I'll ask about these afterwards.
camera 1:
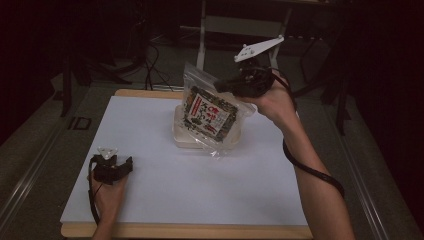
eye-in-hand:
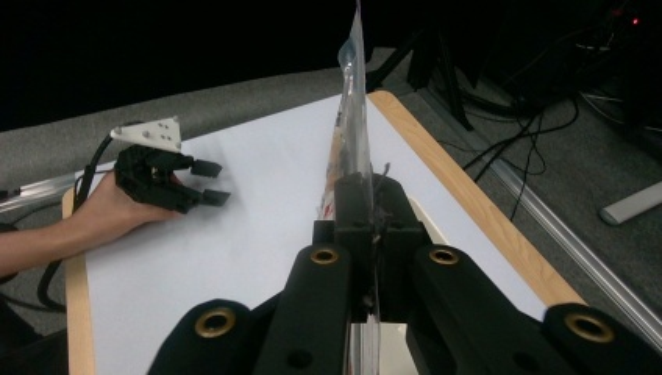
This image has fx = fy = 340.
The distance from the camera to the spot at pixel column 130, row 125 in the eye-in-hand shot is 362 mm.
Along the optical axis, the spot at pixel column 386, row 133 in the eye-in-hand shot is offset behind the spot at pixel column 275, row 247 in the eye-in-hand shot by 135 mm.
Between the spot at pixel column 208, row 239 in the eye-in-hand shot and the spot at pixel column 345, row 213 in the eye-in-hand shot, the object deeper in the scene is the spot at pixel column 208, row 239 in the eye-in-hand shot.
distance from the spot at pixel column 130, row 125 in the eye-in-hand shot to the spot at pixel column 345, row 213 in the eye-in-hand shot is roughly 359 mm
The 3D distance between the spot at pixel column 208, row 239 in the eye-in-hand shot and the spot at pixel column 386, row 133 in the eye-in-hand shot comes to 335 mm.
